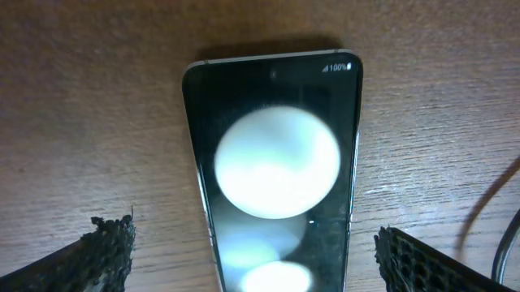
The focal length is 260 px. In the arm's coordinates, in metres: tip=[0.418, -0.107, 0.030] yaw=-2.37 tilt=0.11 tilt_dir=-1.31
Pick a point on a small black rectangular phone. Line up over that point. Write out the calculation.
Small black rectangular phone: pixel (273, 104)
Where the gripper would land: (254, 194)
Offset right in the picture ≈ 0.007 m
Offset up in the picture ≈ 0.043 m
Picture right, in the arm's axes = (cos(yaw), sin(yaw)) = (cos(-2.37), sin(-2.37)) = (-0.717, -0.697)
Picture up, in the arm's axes = (-sin(yaw), cos(yaw)) = (0.697, -0.717)
Move = offset right * picture right + offset up * picture up = 0.007 * (-0.717, -0.697) + 0.043 * (0.697, -0.717) = (0.025, -0.036) m
Target = tip + move = (0.418, -0.107) + (0.025, -0.036) = (0.443, -0.143) m
Distance to move = sqrt(0.025^2 + (-0.036)^2) = 0.044 m
Lined up before moving (within 0.02 m)? 0.044 >= 0.02, so no
